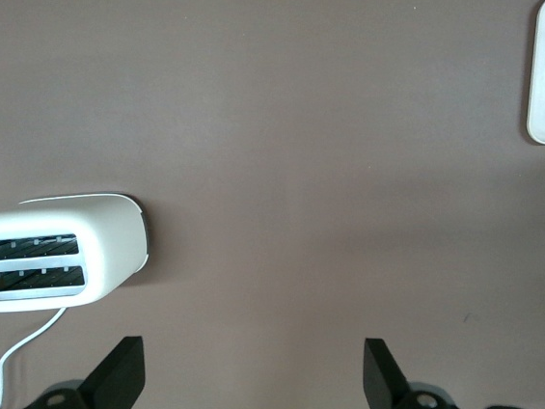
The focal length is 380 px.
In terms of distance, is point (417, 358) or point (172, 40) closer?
point (172, 40)

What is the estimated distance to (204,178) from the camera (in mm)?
601

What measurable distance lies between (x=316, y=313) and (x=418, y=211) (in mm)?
240

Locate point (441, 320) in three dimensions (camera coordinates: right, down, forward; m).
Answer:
(0.292, 0.201, 0.632)

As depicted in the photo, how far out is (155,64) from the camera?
0.575 m

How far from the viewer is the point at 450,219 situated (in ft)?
1.985

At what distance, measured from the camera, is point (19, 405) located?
0.667m

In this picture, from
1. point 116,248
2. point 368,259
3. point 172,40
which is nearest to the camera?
point 116,248

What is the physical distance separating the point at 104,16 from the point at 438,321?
724mm

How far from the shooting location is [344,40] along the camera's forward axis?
0.566 metres

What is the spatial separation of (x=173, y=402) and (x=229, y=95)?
0.545 metres

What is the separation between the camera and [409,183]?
0.597 m

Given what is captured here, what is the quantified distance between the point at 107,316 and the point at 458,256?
606mm

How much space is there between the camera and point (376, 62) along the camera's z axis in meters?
0.570

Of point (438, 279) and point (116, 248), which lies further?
point (438, 279)

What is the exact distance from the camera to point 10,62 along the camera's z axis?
22.72 inches

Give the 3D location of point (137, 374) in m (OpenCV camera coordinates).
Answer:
(-0.054, 0.068, 0.146)

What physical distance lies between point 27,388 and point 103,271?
384 mm

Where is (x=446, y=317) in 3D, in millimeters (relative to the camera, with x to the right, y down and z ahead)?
(300, 196, 631)

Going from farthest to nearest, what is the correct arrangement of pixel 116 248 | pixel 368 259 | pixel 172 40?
pixel 368 259, pixel 172 40, pixel 116 248

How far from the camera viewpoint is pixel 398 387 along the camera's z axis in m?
0.112

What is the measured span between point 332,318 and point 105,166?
1.479 feet

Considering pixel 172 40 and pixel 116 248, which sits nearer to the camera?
pixel 116 248
